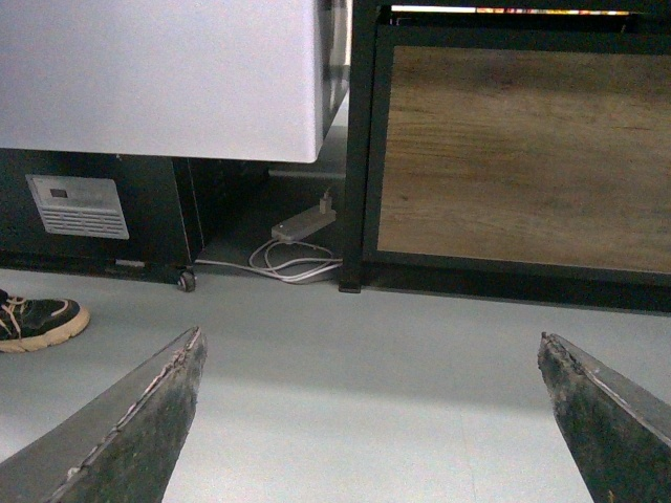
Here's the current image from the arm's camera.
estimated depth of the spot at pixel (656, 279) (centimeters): 91.0
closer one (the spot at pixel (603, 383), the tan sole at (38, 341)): spot at pixel (603, 383)
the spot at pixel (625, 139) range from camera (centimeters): 77.3
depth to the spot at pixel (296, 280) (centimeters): 97.1
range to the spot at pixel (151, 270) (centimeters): 100.3
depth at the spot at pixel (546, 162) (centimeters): 81.3
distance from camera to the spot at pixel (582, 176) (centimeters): 82.0
